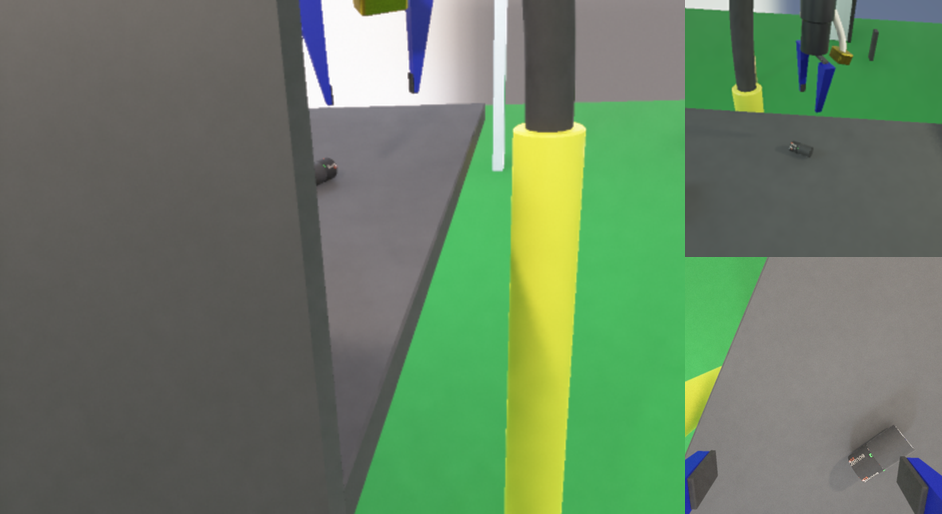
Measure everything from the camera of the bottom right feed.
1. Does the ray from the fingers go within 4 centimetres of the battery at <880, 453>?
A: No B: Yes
A
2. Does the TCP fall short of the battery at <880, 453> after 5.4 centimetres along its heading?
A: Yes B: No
A
